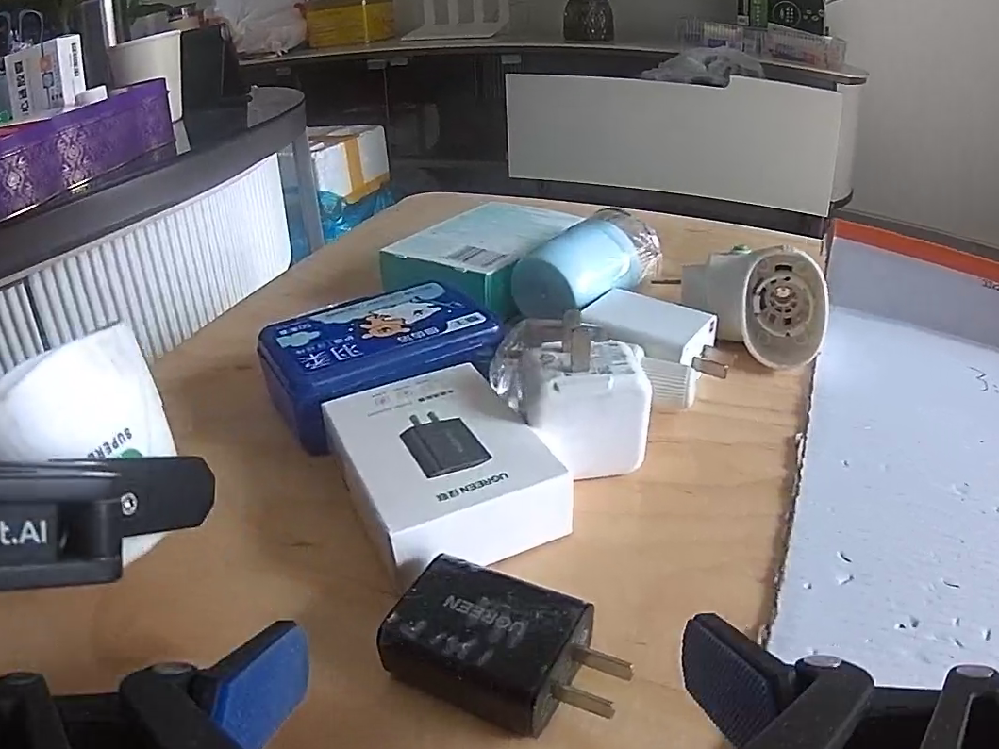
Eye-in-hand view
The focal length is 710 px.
width of the white power-adapter box seen at (586, 396) ... 1.6 inches
lens-to-small black charger seen at (491, 643) distance ... 6.1 inches
the white power-adapter box seen at (586, 396)–the white power adapter box seen at (444, 468) distance ... 2.0 inches
distance from camera to the white power adapter box seen at (444, 468) ... 7.5 inches
